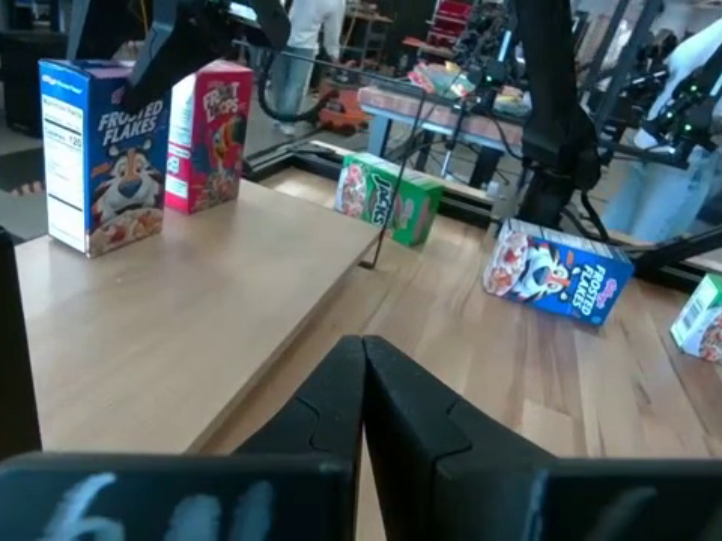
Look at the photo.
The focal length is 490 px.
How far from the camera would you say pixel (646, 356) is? 47.3 cm.
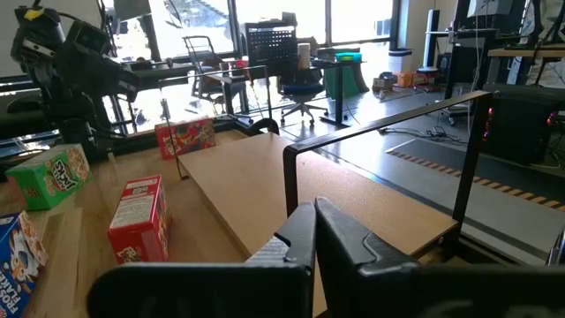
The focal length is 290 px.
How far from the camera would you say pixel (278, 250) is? 6.5 cm.
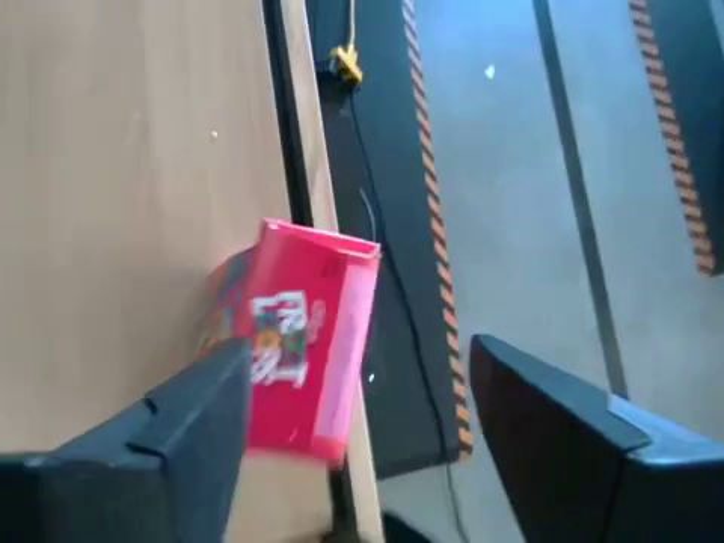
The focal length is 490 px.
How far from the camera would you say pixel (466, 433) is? 134.0 cm.
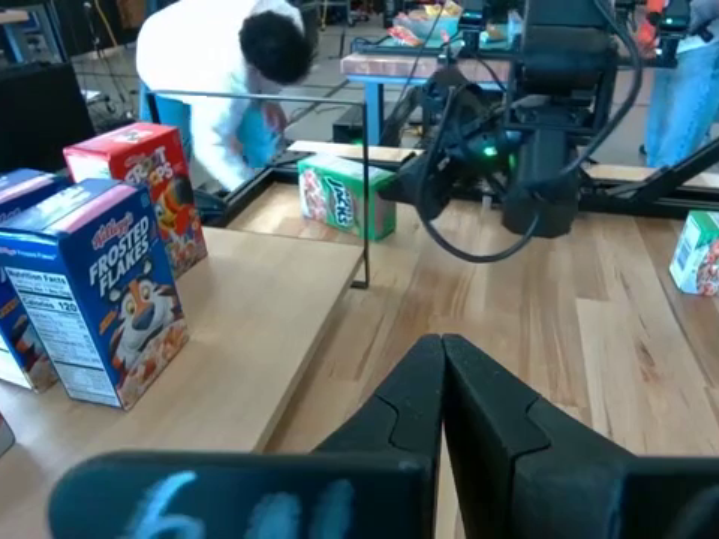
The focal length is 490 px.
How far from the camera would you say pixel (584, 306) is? 44.3 cm.
